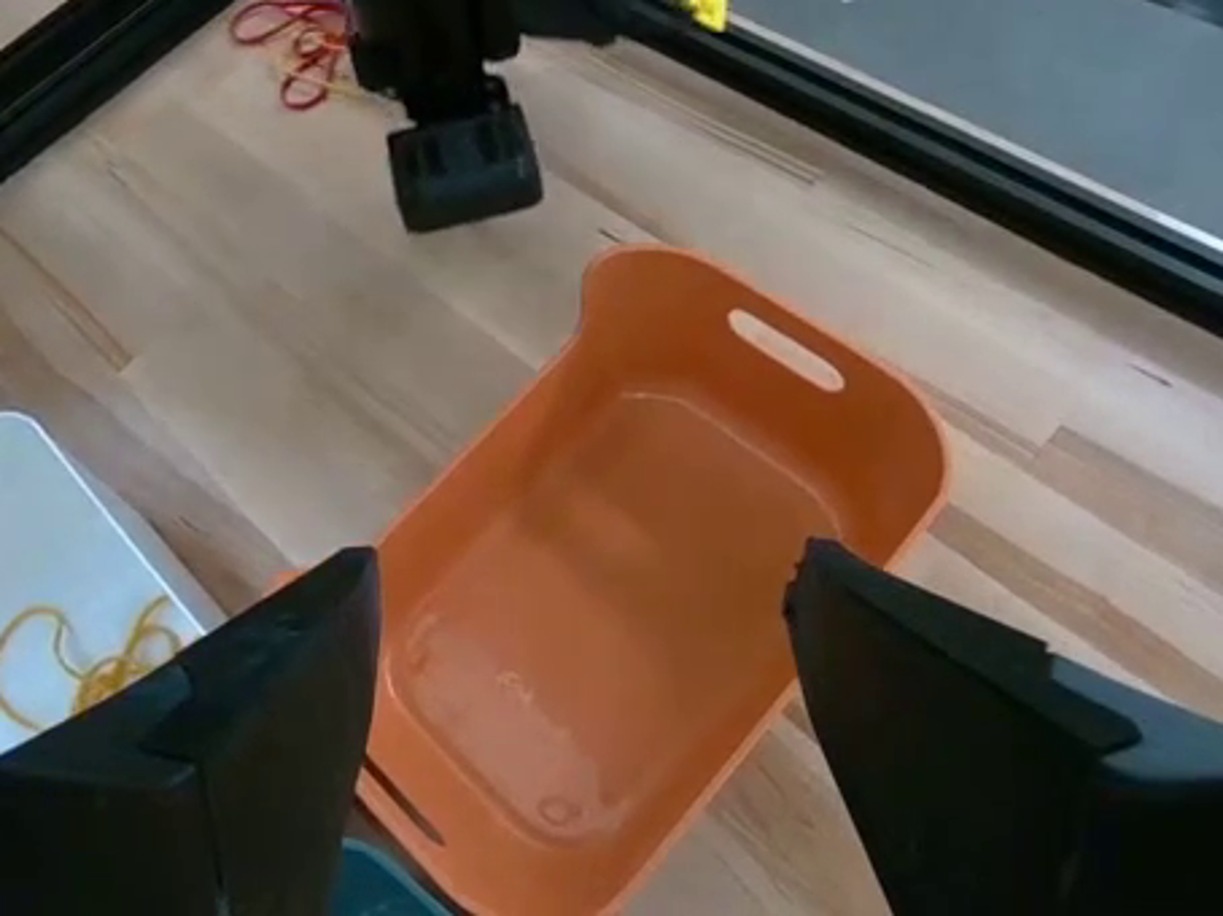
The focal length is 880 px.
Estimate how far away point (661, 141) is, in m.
0.444
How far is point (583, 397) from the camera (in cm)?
36.1
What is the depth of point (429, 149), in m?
0.334
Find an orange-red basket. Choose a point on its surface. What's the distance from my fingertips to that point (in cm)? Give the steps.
Where the fingertips would meet: at (599, 581), depth ≈ 10.9 cm
Orange-red basket: at (658, 567), depth ≈ 34.4 cm
Forward = object depth − fingertip depth = 34.4 − 10.9 = 23.5 cm
Right of the fingertips ≈ 4.6 cm
Down from the fingertips ≈ 3.5 cm
Distance = √(forward² + right² + down²) = √(23.5² + 4.6² + 3.5²) = 24.2 cm
